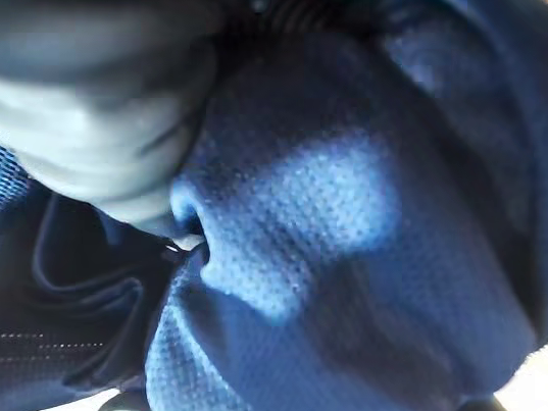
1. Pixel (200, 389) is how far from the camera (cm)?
5.9 cm
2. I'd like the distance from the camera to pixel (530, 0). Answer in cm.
6.6 cm
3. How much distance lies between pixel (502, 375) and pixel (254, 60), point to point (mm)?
80 mm
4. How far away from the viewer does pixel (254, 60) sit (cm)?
6.6 cm
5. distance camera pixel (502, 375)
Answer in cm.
6.4 cm
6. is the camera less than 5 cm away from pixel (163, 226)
no
